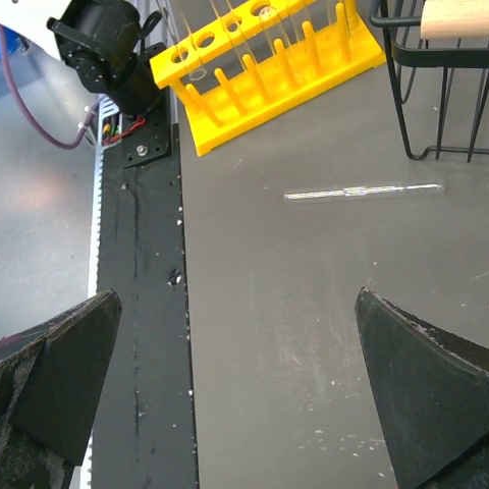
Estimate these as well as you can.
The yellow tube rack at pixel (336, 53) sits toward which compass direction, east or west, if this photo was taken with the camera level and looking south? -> west
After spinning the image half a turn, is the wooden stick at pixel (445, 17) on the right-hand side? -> no
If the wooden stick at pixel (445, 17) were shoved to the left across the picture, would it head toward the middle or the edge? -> the middle
